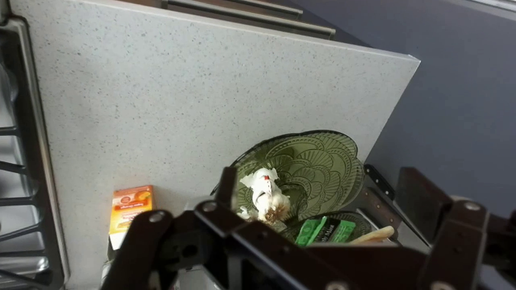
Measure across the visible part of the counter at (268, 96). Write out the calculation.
True size ≈ 68.4 cm
Endpoints: (50, 143), (419, 64)
Size in the image = sqrt((419 - 50)^2 + (143 - 64)^2) = 377 px
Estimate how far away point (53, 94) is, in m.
0.422
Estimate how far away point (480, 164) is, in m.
0.497
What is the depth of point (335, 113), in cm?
61.4
